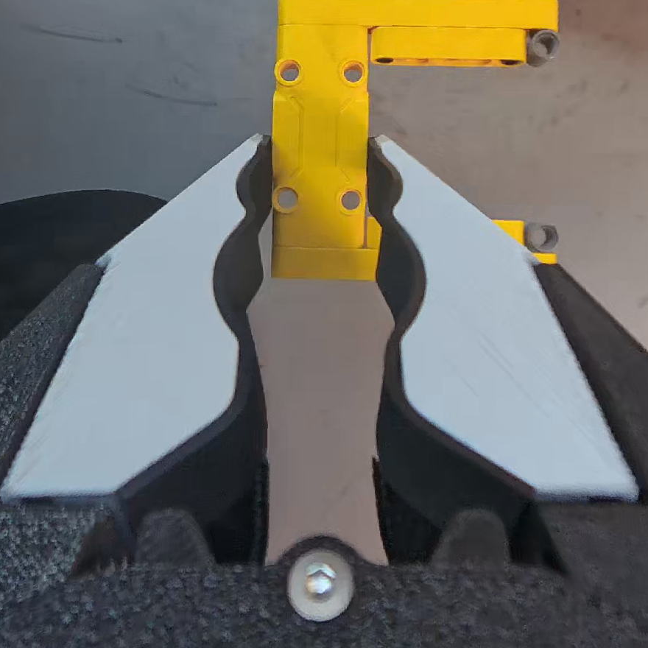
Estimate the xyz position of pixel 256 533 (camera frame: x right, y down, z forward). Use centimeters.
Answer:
(-2.2, 6.4, 21.3)

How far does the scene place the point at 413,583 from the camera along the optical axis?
0.058 m

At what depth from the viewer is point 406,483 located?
0.269ft

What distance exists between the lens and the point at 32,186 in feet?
0.653

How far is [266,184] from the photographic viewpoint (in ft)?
0.398

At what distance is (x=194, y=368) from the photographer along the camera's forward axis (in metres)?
0.079

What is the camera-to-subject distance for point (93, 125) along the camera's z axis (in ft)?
0.643

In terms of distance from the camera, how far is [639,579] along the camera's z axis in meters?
0.062

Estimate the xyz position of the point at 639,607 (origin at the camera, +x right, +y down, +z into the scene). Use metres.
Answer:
(0.028, 0.024, 0.060)

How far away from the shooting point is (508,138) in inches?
7.70

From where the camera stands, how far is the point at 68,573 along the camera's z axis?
0.062m
